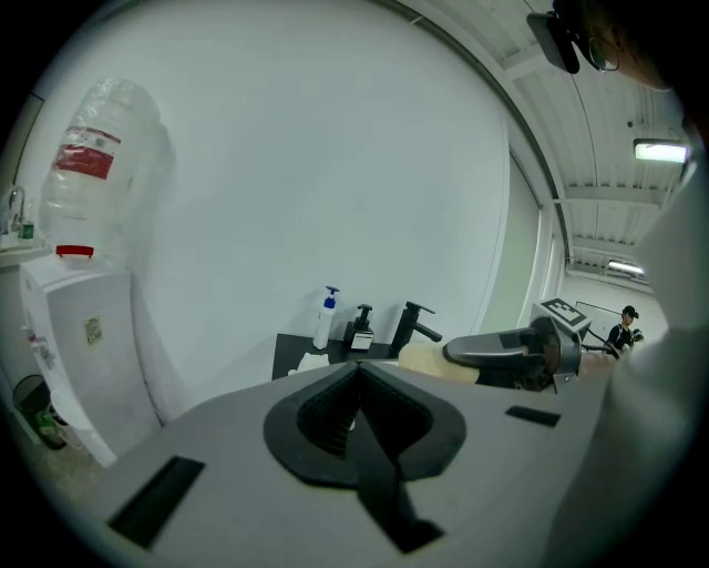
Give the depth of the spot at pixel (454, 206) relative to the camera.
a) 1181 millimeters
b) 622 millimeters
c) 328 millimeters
b
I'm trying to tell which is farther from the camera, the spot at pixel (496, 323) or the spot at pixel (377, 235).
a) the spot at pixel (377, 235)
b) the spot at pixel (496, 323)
b
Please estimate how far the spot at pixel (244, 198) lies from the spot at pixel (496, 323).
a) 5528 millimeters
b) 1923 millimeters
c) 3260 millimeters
b
